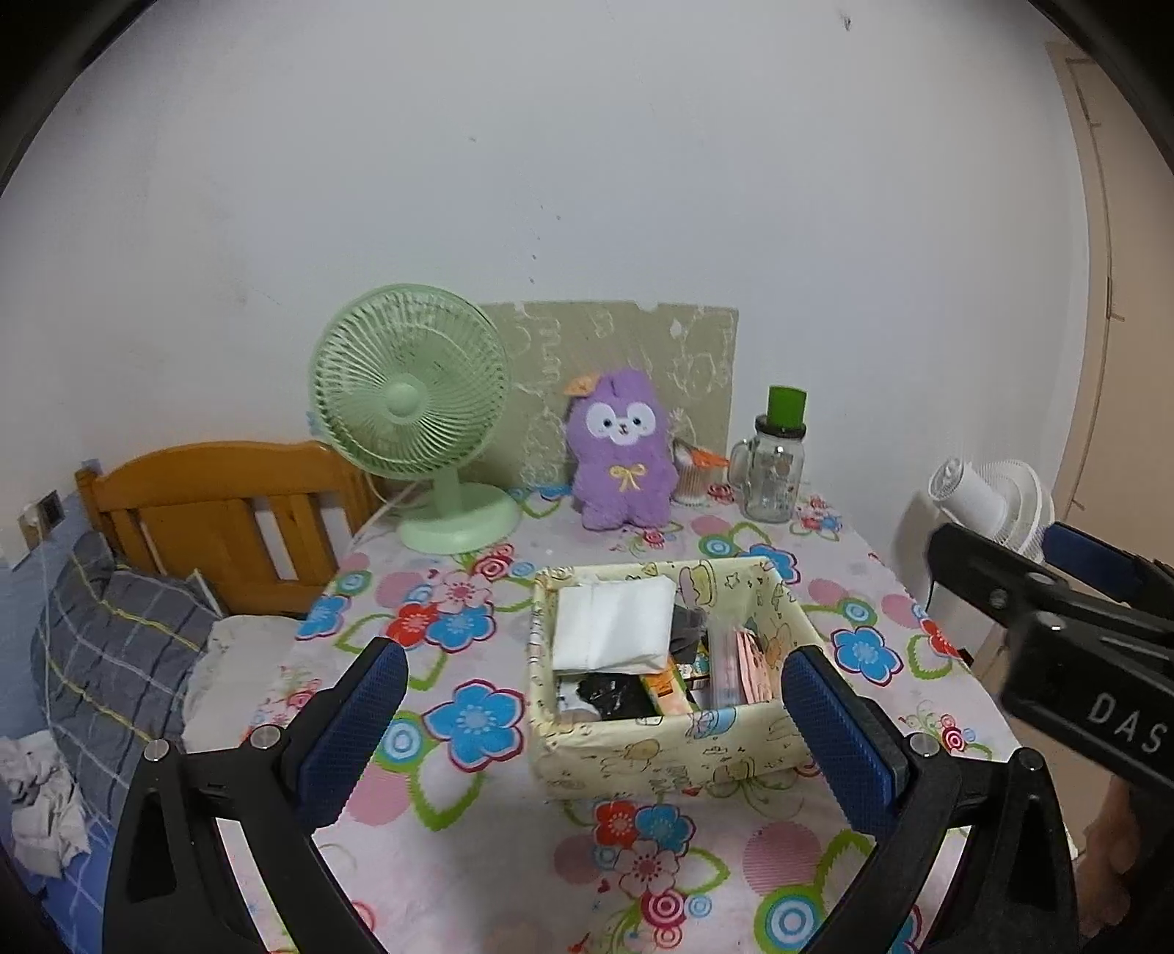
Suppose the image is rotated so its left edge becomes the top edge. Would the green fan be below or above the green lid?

above

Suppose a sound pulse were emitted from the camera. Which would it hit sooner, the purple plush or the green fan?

the green fan

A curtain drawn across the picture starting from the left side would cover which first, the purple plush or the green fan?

the green fan

